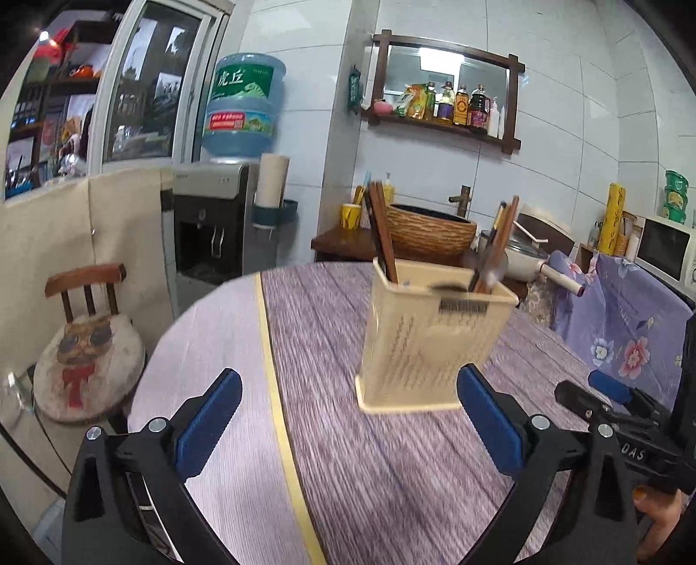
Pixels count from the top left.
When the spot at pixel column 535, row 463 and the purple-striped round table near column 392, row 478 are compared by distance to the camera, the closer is the spot at pixel column 535, row 463.
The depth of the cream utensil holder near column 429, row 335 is 228 mm.
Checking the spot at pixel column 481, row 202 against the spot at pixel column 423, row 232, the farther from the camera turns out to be the spot at pixel column 481, row 202.
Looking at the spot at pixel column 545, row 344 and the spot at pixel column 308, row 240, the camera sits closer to the spot at pixel column 545, row 344.
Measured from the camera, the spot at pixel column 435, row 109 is 950 mm away.
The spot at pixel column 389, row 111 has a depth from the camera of 997 mm.
